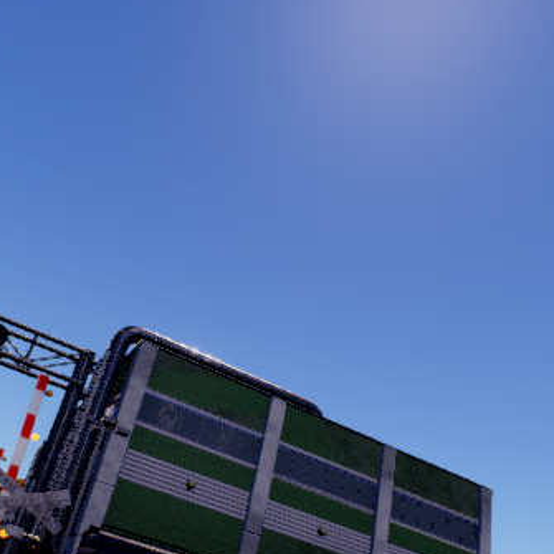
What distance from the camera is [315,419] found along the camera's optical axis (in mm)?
30318

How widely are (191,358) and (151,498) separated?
8.08m

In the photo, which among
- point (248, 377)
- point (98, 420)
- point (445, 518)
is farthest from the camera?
point (445, 518)

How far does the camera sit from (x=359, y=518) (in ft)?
95.1

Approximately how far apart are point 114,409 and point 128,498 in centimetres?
557

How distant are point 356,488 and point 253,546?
7.74m

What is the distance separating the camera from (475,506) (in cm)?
3389

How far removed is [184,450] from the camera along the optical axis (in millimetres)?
25256

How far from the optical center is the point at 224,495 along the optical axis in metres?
25.3

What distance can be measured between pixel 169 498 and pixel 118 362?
7379mm

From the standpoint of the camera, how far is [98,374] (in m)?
14.0

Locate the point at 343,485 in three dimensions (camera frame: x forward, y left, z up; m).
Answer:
(29.50, -3.76, -12.17)

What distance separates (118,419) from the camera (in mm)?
23966

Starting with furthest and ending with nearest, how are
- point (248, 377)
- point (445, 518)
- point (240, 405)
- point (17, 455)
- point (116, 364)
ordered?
point (445, 518) → point (248, 377) → point (240, 405) → point (116, 364) → point (17, 455)

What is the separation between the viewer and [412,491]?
1250 inches

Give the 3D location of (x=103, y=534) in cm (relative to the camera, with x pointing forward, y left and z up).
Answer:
(1694, 614, -929)

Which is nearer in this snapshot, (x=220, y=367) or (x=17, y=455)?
(x=17, y=455)

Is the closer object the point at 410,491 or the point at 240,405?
the point at 240,405

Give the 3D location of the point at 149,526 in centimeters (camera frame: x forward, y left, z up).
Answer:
(2267, 591, -1186)

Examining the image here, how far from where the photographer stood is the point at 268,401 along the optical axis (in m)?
29.2

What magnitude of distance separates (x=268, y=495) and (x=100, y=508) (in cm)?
909

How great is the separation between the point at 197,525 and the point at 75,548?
238 inches

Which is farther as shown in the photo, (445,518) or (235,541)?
(445,518)
